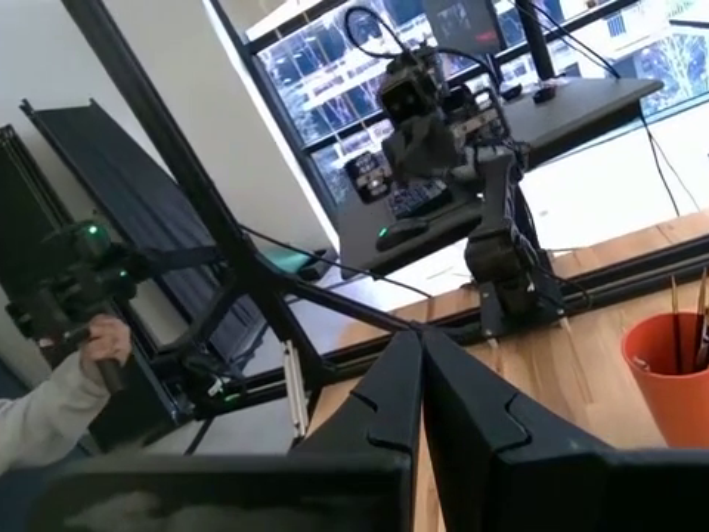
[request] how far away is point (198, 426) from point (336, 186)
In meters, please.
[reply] 2.099 meters
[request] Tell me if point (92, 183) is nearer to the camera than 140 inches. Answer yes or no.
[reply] Yes
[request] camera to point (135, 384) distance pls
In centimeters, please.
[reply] 280.0 centimeters
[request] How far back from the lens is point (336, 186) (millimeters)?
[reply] 3936 millimeters
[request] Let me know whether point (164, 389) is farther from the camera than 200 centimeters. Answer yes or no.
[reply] Yes
